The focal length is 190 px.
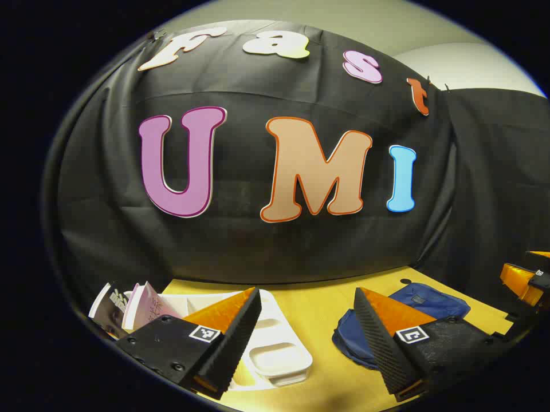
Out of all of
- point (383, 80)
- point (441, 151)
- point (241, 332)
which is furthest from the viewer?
point (441, 151)

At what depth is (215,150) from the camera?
0.430 metres

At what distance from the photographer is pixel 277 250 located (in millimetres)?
547

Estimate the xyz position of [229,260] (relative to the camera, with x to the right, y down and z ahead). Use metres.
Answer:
(-0.151, 0.195, 0.553)

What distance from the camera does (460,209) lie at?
0.548 m

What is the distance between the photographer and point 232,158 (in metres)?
0.440

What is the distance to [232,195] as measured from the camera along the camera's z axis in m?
0.468

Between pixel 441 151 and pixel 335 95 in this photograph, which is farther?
pixel 441 151

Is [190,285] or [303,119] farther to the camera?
[190,285]

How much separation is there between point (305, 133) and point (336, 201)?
23.3 centimetres

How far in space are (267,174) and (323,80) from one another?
0.367 metres

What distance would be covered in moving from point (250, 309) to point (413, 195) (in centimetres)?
72.4

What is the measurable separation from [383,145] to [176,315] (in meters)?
0.783

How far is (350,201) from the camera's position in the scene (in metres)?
0.516

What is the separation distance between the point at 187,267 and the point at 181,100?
23.51 inches

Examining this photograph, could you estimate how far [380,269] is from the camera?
25.52 inches

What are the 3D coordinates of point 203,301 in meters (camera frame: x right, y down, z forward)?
(-0.159, 0.217, 0.311)

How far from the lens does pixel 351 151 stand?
471 mm

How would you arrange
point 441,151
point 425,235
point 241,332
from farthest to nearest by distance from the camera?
1. point 425,235
2. point 441,151
3. point 241,332

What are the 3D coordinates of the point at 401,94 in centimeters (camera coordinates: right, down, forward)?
(43.7, -48.9, 43.8)

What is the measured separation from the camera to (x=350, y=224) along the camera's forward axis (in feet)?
1.802

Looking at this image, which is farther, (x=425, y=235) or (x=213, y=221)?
(x=425, y=235)

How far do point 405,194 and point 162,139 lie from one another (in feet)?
2.674
